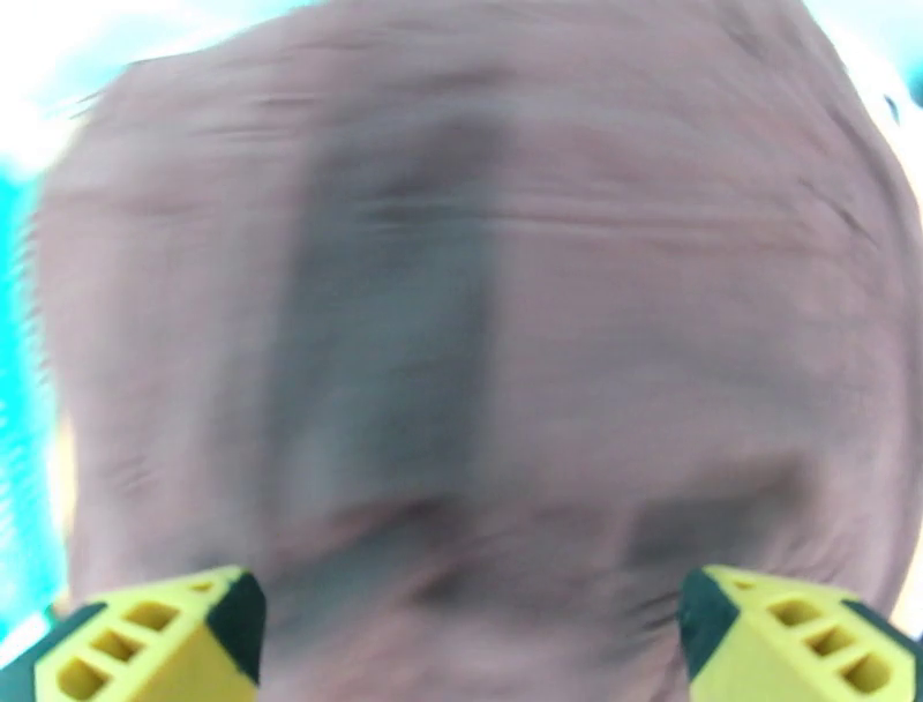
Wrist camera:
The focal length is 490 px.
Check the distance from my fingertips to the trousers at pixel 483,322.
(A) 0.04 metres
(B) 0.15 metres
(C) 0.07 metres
(C) 0.07 metres
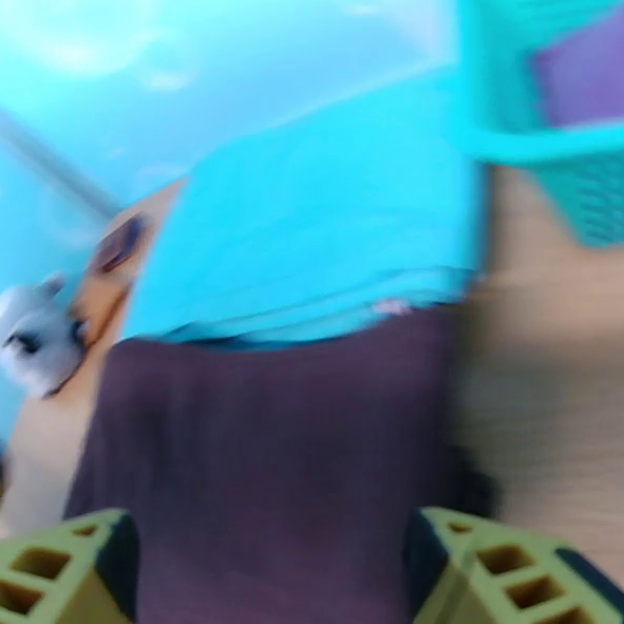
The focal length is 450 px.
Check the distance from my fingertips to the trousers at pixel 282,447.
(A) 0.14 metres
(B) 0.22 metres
(A) 0.14 metres
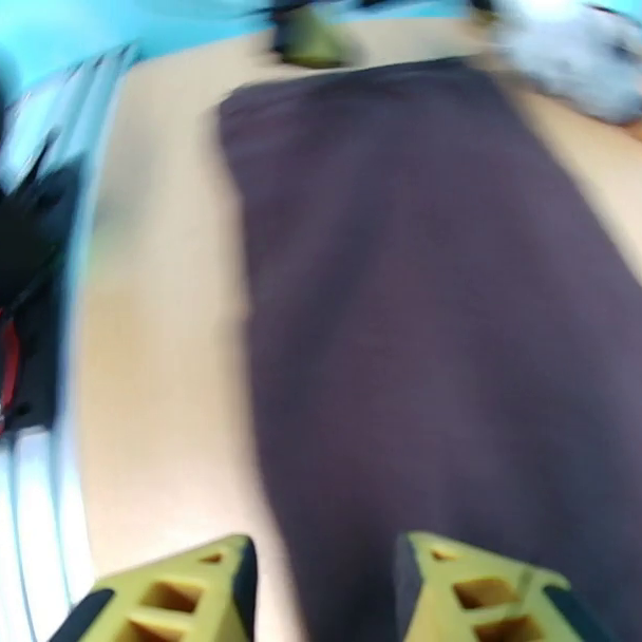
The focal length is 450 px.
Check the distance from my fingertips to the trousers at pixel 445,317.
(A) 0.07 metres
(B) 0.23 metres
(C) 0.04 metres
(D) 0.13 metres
(D) 0.13 metres
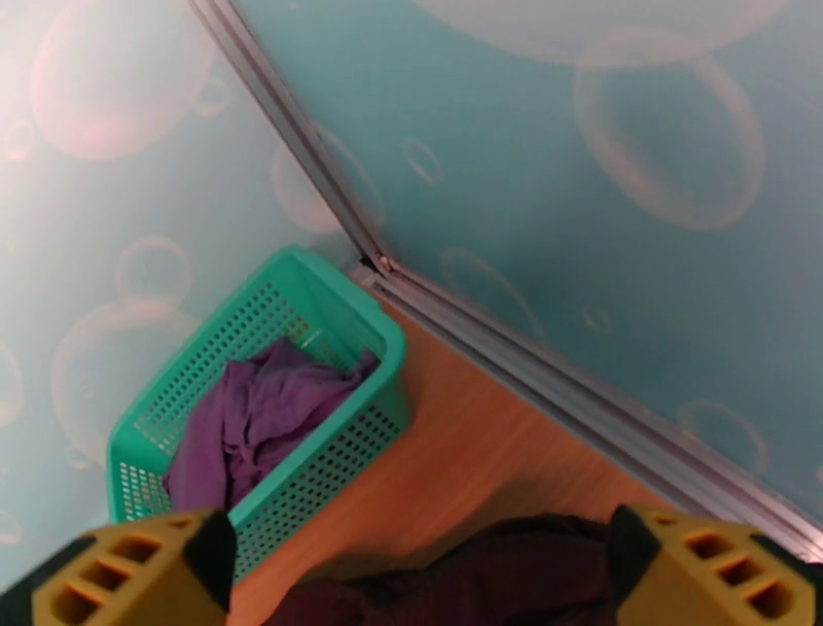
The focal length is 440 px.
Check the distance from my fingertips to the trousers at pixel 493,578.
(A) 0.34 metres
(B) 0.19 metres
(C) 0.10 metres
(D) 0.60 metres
(B) 0.19 metres
